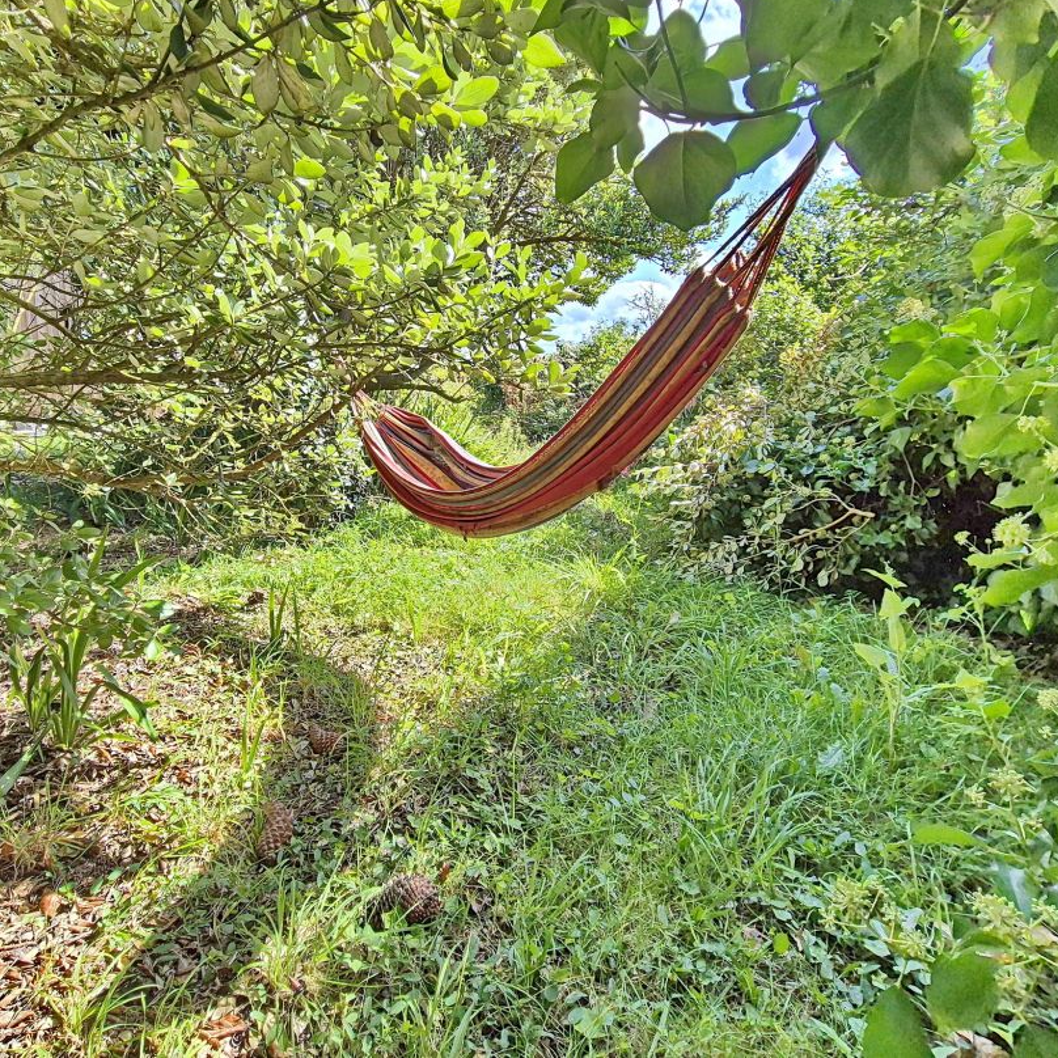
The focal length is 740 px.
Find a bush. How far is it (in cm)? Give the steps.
Position in the image: (821, 486)
Endpoints: (665, 456), (991, 517)
Apparent size = √((991 - 665)² + (517 - 456)²) = 332 px
Actual size ≈ 170.0 cm
Distance = focal length · actual size / apparent size = 740 · 170.0 / 332 = 378.9 cm
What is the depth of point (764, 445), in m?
3.922
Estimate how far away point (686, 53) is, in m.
0.796
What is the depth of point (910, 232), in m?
3.790
